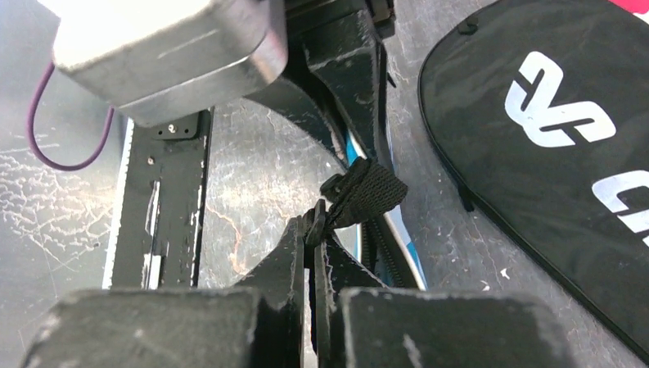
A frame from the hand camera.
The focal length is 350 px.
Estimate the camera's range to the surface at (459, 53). 40.9cm
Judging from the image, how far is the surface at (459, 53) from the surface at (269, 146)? 25.2cm
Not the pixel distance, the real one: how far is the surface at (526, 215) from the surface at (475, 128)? 10.5cm
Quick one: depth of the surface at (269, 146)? 45.7cm
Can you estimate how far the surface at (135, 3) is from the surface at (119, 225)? 47.7cm
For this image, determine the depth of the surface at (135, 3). 5.9cm
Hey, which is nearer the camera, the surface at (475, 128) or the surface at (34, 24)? the surface at (475, 128)
